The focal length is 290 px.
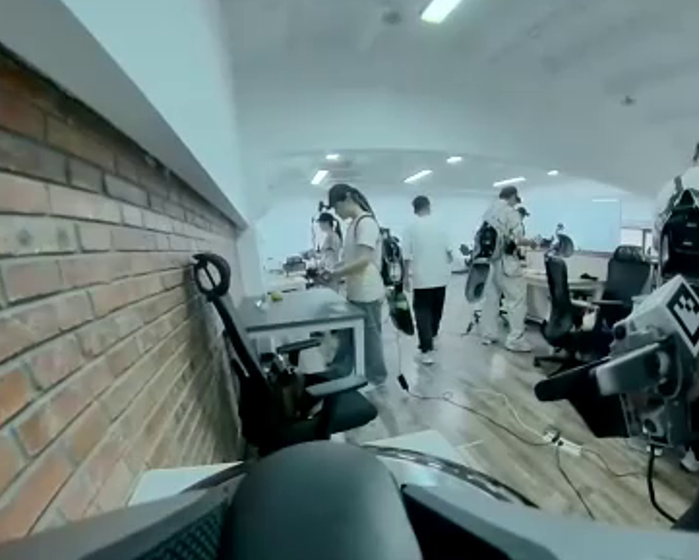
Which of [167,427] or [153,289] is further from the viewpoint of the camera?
[153,289]

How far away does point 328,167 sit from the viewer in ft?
14.069

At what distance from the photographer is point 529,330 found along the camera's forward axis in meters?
3.530

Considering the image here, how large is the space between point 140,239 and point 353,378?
0.834 meters

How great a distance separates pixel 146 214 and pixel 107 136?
0.234 meters

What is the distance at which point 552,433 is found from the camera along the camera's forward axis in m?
1.614

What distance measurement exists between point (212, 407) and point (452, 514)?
114.1 centimetres

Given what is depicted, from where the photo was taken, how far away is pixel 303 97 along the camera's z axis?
2718mm

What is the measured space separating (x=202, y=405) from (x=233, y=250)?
1.709 metres

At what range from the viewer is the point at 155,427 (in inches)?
20.09

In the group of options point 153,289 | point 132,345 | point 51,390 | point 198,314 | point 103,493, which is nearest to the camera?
point 51,390

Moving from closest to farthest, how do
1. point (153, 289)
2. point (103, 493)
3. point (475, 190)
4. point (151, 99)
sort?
point (103, 493) < point (151, 99) < point (153, 289) < point (475, 190)

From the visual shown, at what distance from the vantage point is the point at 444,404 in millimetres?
2053

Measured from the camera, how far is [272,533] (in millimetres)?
69

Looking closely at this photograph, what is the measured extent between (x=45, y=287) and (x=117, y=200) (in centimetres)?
32.1

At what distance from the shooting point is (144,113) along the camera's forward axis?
0.459m

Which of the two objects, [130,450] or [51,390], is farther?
[130,450]

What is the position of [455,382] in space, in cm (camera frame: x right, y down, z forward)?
(94.2, 85.4, 237.4)

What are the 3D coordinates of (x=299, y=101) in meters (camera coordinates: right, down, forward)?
(-0.443, -1.754, 2.719)

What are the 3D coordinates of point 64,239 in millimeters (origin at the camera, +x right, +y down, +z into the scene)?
(-432, -88, 339)

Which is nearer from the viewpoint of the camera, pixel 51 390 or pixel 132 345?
pixel 51 390

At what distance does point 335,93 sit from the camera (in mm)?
2765

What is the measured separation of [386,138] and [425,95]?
618 millimetres
